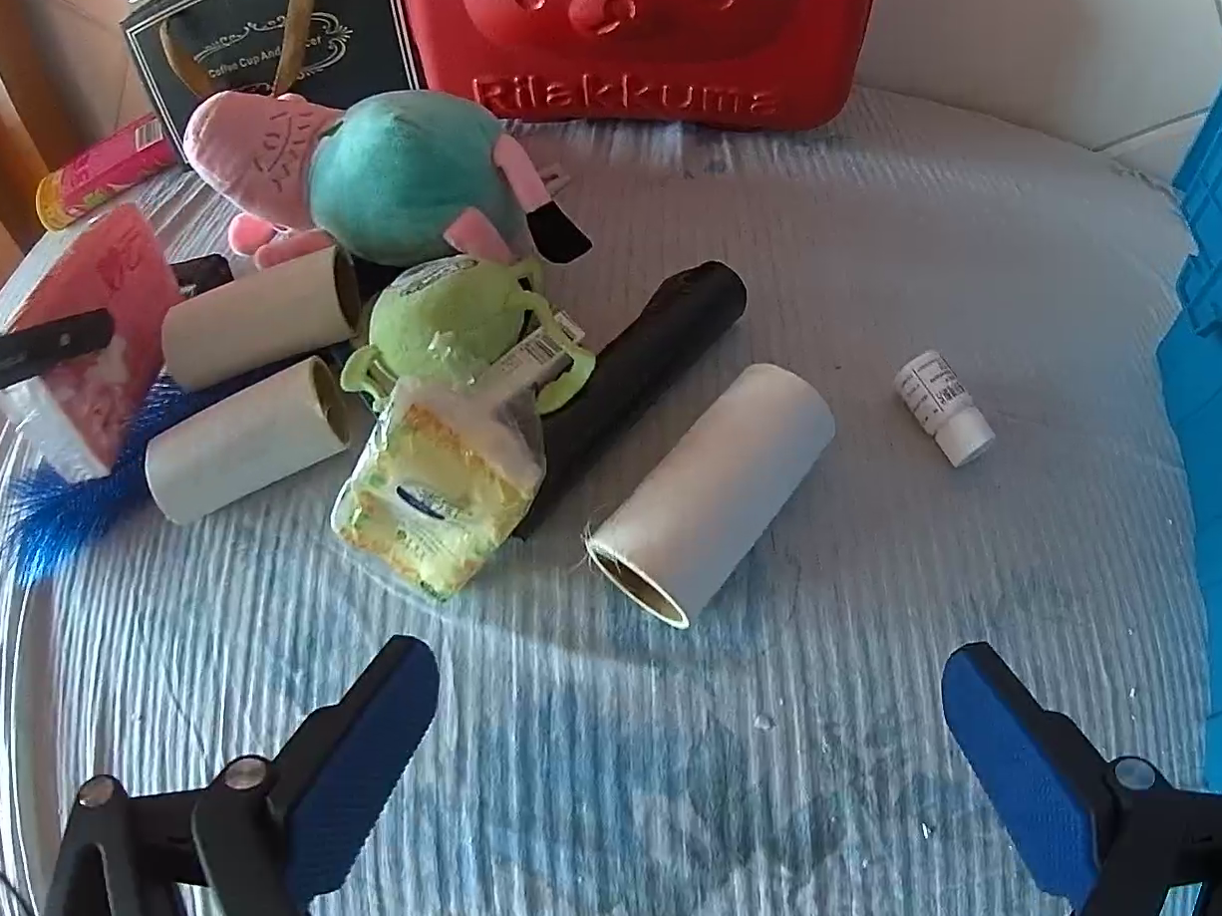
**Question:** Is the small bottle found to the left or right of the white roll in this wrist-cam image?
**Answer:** right

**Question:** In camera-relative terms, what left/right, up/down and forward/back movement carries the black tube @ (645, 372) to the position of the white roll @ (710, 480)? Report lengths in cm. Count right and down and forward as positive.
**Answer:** (+2.5, +4.4, -4.0)

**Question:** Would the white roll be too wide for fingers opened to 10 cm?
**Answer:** Nope

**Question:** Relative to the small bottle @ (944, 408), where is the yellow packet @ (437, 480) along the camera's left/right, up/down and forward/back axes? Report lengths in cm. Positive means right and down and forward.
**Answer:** (-19.8, +3.1, -6.5)

